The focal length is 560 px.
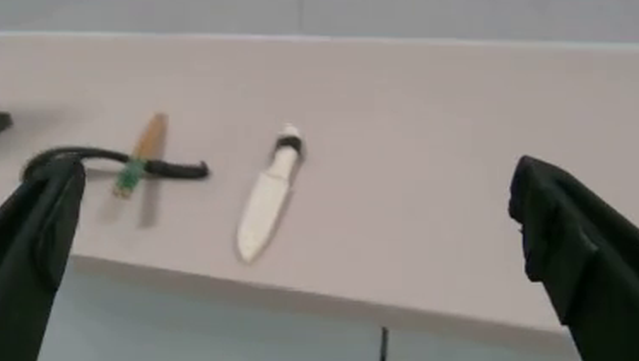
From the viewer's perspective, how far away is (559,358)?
0.338m

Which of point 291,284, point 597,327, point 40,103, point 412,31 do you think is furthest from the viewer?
point 412,31

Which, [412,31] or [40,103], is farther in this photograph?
[412,31]

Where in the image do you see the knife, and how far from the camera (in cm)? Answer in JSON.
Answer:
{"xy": [269, 199], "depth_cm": 41.4}

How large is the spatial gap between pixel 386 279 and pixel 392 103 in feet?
0.966

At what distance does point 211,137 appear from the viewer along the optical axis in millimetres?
528

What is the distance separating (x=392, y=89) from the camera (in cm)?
64.4

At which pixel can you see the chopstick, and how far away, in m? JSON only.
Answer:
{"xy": [144, 147], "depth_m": 0.473}

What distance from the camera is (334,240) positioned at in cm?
38.6

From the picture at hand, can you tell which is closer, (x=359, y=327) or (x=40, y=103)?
(x=359, y=327)

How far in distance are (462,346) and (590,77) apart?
46.4cm

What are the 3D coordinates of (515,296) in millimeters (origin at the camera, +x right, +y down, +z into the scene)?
(116, 70, 345)

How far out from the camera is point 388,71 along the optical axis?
0.705 m

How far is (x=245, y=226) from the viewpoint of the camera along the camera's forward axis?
384mm

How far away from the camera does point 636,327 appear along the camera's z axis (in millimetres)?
87

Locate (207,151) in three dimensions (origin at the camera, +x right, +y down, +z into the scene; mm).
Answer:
(-103, -26, 502)

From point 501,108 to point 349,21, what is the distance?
345 mm

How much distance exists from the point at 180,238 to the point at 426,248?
0.556 ft

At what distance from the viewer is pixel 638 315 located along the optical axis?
0.087 m
